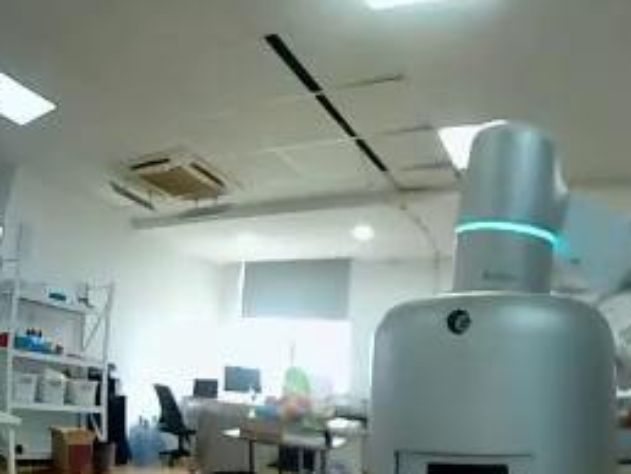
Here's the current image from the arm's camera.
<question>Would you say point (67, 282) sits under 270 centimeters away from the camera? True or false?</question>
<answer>false</answer>
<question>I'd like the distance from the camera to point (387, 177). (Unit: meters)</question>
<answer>4.146 meters</answer>
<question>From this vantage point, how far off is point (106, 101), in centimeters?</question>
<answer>331.4 centimeters</answer>
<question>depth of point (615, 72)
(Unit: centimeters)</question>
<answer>236.5 centimeters</answer>
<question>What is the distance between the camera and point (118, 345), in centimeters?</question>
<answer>524.5 centimeters</answer>
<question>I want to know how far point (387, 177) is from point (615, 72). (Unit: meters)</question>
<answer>2.083 meters</answer>
